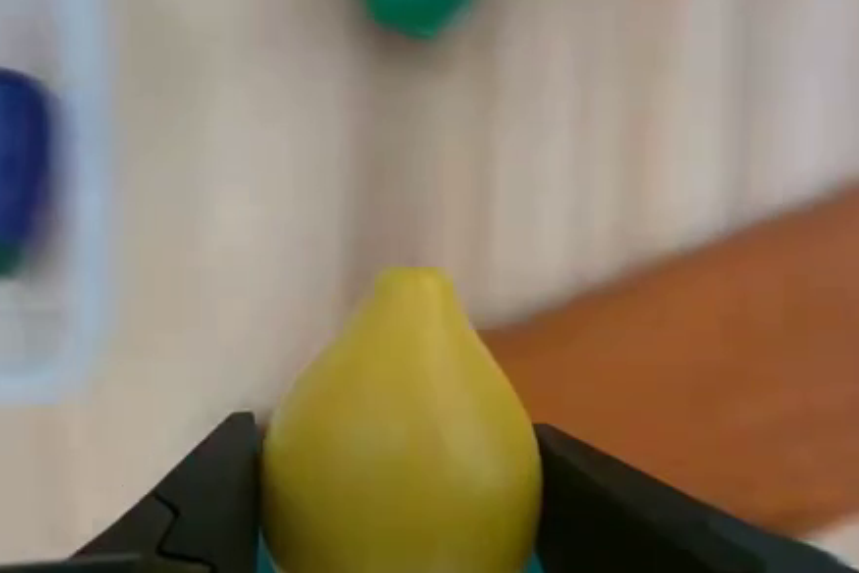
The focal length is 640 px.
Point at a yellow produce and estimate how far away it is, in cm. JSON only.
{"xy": [403, 483], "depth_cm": 8.4}
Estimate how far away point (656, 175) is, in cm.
24.2
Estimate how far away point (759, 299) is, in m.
0.233
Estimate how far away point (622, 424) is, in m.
0.240
